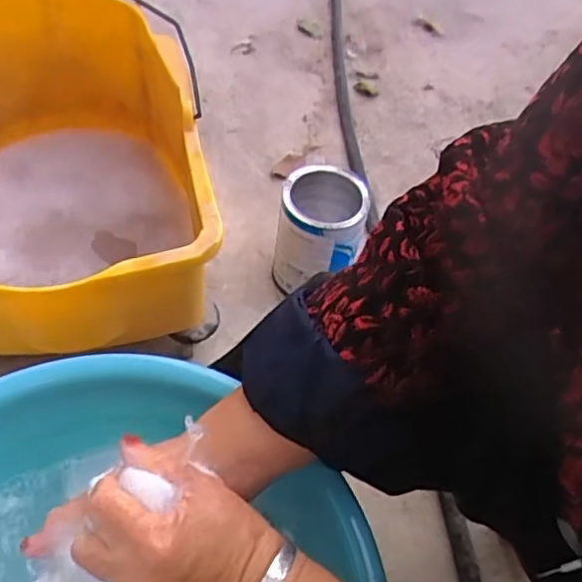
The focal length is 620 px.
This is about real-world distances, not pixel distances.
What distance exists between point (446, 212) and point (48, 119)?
78.0cm

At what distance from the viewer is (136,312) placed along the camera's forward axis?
0.732 m

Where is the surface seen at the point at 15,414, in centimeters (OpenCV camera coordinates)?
(-20.6, 9.2, 46.2)

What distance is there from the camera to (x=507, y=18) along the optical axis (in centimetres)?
165.6

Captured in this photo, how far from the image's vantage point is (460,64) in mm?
1492

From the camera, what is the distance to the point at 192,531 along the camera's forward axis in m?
0.328

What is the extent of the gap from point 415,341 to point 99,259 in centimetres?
60.3

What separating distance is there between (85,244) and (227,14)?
969mm

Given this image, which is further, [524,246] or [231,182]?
[231,182]

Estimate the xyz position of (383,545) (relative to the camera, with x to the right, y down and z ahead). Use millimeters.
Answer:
(119, 328, 795)

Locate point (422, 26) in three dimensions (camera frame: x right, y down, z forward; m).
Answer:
(0.339, -0.684, 1.598)

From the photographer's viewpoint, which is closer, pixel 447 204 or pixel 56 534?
pixel 447 204

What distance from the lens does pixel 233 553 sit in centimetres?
33.2

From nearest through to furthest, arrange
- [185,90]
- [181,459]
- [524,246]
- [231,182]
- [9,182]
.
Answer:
[524,246] < [181,459] < [185,90] < [9,182] < [231,182]

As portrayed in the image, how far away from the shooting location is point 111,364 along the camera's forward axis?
48.0cm

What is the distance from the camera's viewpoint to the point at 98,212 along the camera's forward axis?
0.902m

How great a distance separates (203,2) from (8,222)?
0.956m

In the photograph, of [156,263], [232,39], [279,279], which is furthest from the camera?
[232,39]

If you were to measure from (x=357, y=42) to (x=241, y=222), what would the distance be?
67.3 centimetres

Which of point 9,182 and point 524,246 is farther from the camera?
point 9,182

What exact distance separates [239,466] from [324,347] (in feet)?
0.299

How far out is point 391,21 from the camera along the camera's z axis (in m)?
1.589

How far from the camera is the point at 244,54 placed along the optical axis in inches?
55.51
